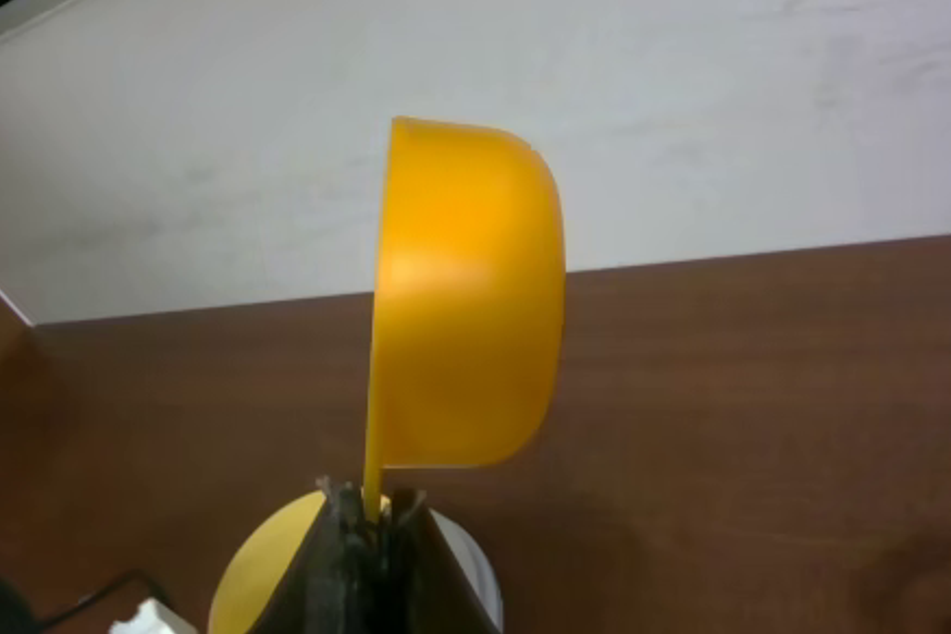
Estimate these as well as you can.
Query: How far does the hand need to go straight ahead to be even with the scoop at column 471, row 255? Tell me briefly.
Result: Around 1.4 cm to go.
Query: What two moves in the plane normal to the approach direction would put the TCP in line with the scoop at column 471, row 255? Tell me briefly.
Result: Just 1.1 cm right and 3.3 cm up.
